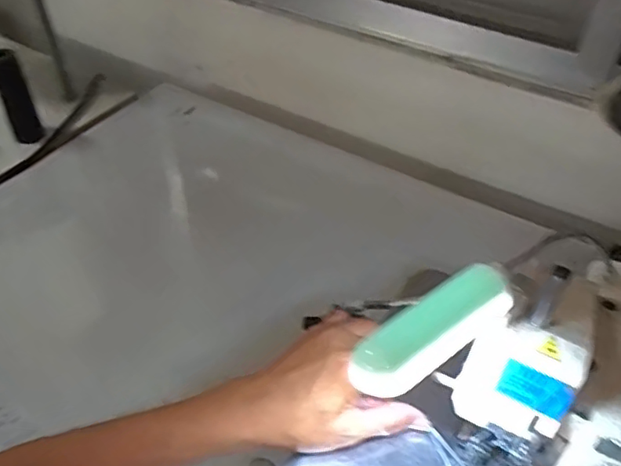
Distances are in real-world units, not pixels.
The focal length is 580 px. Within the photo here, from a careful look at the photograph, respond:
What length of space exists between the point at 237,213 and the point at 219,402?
2.471ft

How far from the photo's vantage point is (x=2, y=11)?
1130 millimetres

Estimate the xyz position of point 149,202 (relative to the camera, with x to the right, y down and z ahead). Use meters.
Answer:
(-0.277, -0.053, 1.007)

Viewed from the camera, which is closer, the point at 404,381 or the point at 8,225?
the point at 404,381

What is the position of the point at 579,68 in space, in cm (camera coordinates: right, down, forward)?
(32.4, -19.8, 70.4)

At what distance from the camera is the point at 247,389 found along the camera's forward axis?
0.375 metres

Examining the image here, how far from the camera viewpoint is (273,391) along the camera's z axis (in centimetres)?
36.8

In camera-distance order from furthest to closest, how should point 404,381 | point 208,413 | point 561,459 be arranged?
point 208,413 → point 561,459 → point 404,381

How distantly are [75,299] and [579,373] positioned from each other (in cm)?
93.0

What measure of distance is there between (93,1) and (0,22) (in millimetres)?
273

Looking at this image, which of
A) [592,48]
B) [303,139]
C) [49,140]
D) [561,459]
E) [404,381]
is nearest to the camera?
[404,381]

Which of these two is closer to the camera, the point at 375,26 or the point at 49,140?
the point at 49,140

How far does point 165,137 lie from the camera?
0.920 metres

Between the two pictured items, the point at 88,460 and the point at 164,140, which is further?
the point at 164,140

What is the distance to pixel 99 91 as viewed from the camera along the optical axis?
0.858 meters

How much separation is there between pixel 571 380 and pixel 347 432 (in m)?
0.140

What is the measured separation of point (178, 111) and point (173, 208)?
0.728ft

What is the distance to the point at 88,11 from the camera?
103.8cm

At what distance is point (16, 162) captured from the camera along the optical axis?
0.737 m

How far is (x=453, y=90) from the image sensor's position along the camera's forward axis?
90.7cm

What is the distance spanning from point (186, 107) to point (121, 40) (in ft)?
1.063

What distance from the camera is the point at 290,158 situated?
1.049 m

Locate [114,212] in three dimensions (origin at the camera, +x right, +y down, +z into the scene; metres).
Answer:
(-0.328, -0.035, 0.976)
